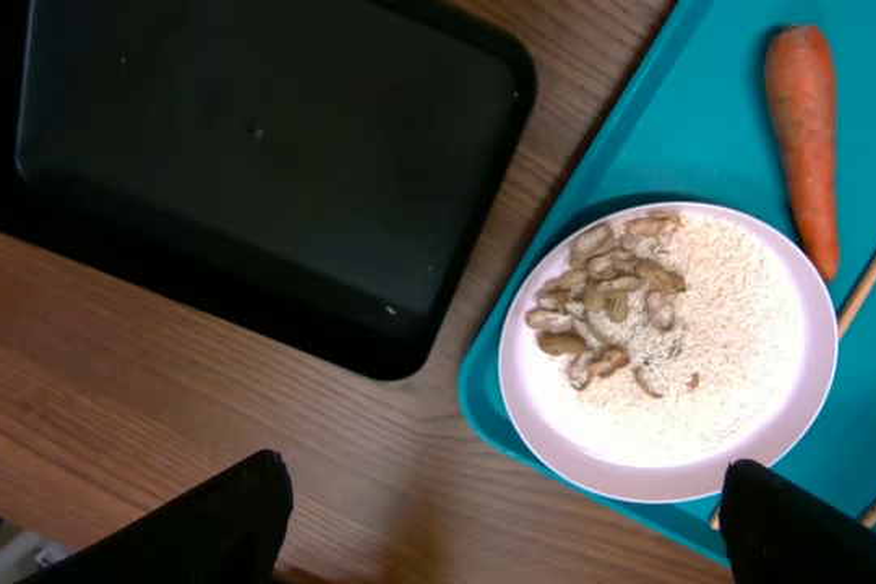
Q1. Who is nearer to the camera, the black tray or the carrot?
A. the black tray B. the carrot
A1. B

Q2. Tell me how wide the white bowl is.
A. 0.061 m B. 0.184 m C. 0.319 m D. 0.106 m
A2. B

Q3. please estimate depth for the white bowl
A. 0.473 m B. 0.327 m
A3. B

